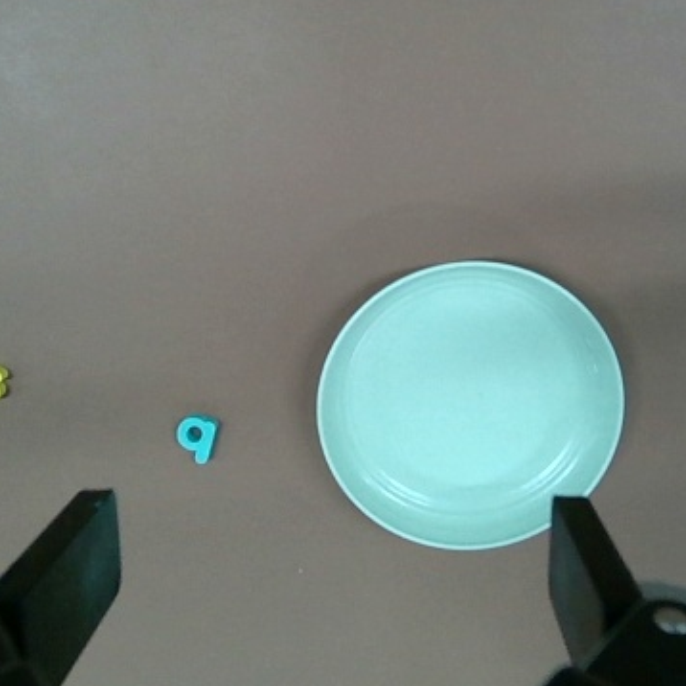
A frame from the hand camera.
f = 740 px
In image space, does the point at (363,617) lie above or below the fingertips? below
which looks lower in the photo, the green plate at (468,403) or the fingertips the fingertips
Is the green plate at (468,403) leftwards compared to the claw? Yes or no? no
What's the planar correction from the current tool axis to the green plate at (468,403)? 6.7 centimetres right and 8.7 centimetres down
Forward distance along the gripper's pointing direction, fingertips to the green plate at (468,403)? around 32.6 centimetres
